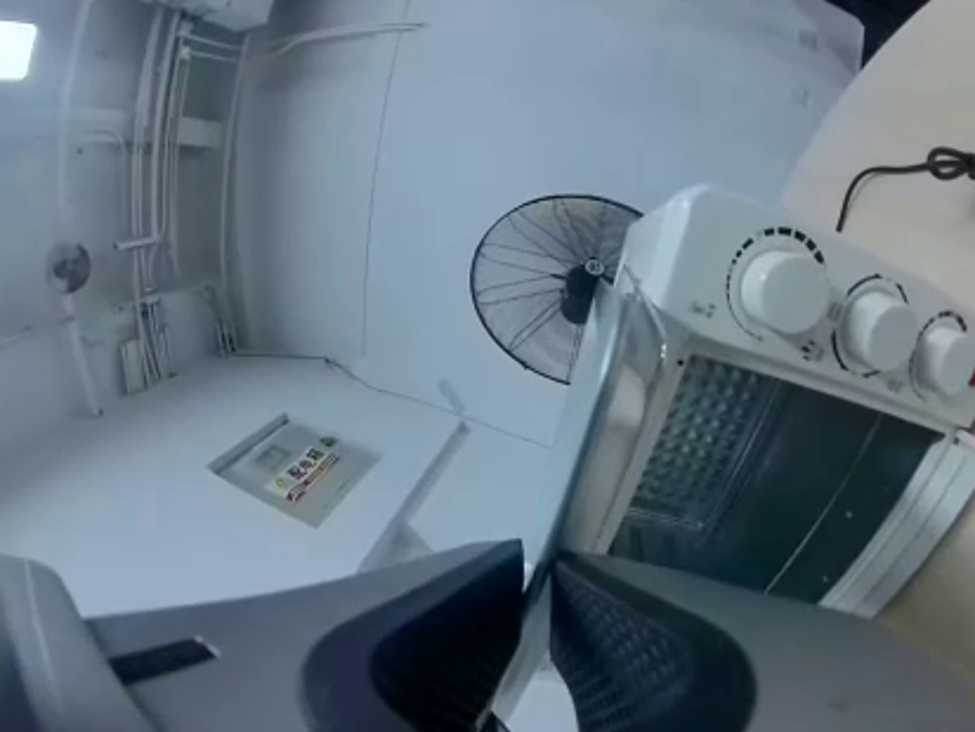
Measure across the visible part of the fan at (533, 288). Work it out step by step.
True span ≈ 56.5 cm
Edge pixels: (506, 353), (574, 195)
Span in the image = √((574 − 506)² + (353 − 195)²) = 172 px
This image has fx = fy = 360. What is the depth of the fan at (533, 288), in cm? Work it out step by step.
Distance = focal length × true span ÷ span in the image = 360 × 56.5 ÷ 172 = 118.3 cm
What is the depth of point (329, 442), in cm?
141.2
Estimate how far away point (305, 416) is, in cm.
146.7
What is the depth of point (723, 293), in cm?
15.5
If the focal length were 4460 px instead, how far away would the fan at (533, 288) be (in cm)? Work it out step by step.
Distance = focal length × true span ÷ span in the image = 4460 × 56.5 ÷ 172 = 1465.1 cm
